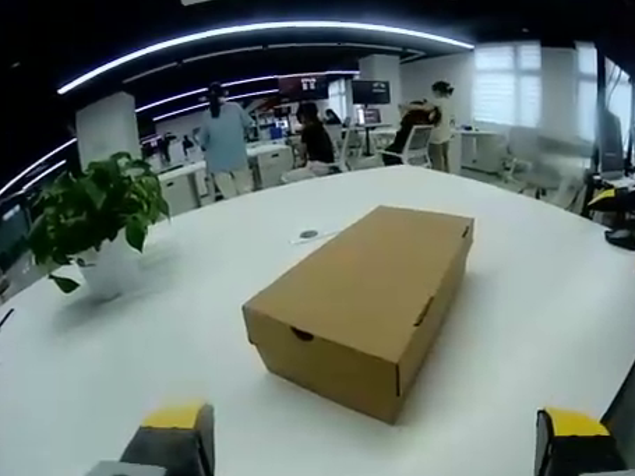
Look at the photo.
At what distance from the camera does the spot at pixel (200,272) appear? 563 mm.
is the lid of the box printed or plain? Plain, no visible print
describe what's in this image A closed brown cardboard box sits on a white table next to a green potted plant, with yellow-and-black gripper parts at the bottom edge and people in an office behind.
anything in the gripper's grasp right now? No, nothing
